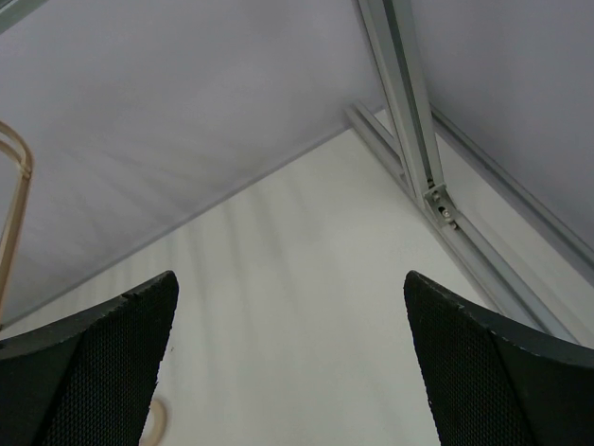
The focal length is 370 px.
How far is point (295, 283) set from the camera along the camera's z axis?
61.4 centimetres

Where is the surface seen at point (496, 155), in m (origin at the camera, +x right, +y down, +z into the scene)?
(0.333, -0.112, 0.616)

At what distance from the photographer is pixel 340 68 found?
71.0cm

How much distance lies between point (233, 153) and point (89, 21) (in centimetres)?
32.4

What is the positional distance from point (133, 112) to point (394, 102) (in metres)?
0.469

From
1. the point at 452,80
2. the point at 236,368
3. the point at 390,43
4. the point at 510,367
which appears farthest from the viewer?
the point at 452,80

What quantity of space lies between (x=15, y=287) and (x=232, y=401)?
0.650 metres

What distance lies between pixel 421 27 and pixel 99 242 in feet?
2.585

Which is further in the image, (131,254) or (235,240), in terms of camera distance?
(131,254)

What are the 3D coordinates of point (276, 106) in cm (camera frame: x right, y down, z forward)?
(-4.0, -22.7, 72.6)

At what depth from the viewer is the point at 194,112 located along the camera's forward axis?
68.6cm

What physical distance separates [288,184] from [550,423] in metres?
0.705

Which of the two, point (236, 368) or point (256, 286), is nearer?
point (236, 368)

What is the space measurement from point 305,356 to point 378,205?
275 millimetres

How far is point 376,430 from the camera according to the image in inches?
17.47

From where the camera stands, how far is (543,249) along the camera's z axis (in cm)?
48.4

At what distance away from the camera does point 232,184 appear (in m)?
0.824

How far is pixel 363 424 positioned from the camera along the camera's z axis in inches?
17.86

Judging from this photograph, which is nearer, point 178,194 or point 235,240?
point 235,240

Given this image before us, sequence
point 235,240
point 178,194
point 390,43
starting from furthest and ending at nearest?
point 178,194 → point 235,240 → point 390,43

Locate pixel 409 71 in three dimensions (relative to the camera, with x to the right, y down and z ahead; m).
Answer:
(0.115, -0.156, 0.380)

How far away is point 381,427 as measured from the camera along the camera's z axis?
1.455ft

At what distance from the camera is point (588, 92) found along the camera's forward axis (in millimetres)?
372
